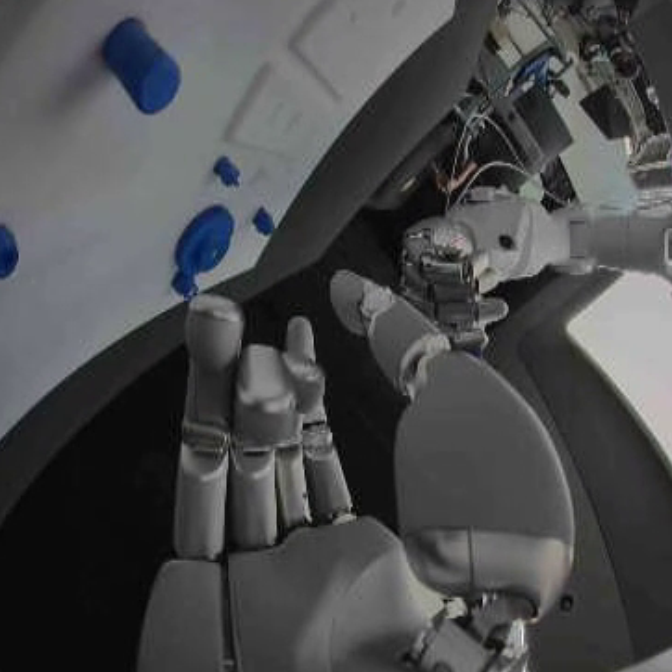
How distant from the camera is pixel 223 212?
201 millimetres

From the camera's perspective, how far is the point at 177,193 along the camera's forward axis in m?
0.151

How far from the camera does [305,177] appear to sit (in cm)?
30.0

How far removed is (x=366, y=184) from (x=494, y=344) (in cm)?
248.2

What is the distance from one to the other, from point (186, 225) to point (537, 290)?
10.493 ft

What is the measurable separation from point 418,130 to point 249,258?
455mm

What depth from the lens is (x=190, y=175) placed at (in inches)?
5.87

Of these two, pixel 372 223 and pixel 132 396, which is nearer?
pixel 132 396

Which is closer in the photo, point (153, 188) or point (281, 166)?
point (153, 188)

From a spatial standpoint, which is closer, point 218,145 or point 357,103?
point 218,145

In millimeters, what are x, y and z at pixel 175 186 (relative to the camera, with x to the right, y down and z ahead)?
(-110, -84, 144)

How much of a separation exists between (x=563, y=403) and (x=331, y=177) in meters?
2.015

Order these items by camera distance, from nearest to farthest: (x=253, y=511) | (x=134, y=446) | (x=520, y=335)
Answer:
(x=253, y=511), (x=134, y=446), (x=520, y=335)

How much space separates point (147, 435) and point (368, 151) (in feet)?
2.226

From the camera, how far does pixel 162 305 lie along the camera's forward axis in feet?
0.739

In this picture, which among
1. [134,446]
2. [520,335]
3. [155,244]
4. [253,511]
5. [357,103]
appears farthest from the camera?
[520,335]

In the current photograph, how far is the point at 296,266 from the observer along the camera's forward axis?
663 millimetres

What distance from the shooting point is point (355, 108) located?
246mm

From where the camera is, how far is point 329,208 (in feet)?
1.667

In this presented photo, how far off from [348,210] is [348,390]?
68.4 cm

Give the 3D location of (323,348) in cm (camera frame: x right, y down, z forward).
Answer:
(-5.7, 4.5, 117.7)

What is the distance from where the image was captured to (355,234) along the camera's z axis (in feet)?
7.983

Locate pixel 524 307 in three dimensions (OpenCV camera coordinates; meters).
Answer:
(2.106, -0.322, 2.331)
